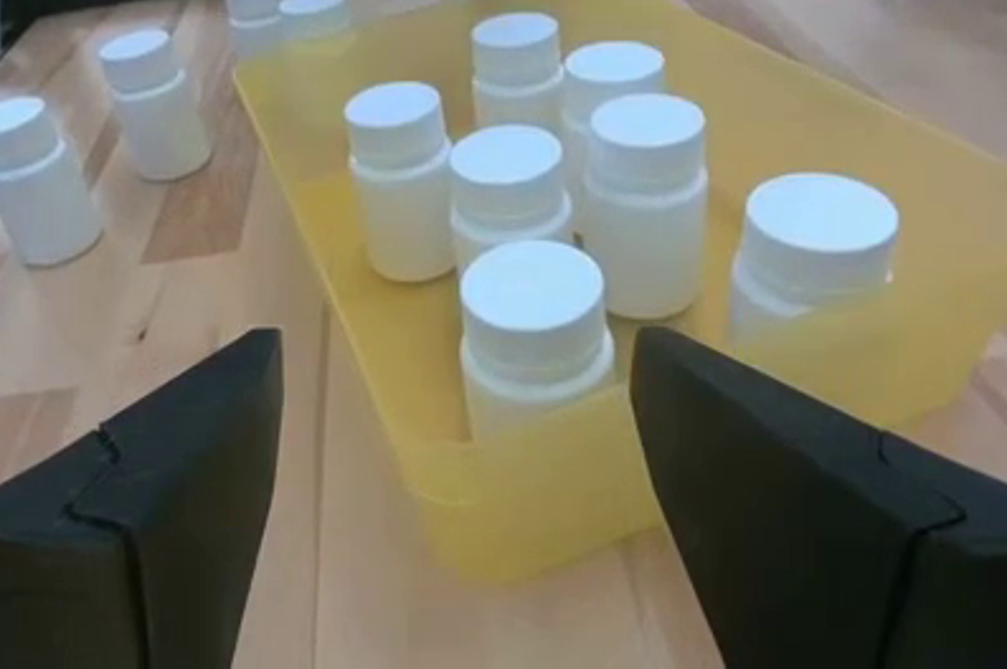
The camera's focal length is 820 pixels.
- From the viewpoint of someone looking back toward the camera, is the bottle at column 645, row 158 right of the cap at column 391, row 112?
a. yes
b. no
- b.
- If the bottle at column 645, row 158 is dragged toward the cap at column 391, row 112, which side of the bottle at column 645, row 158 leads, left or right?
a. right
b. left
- b.
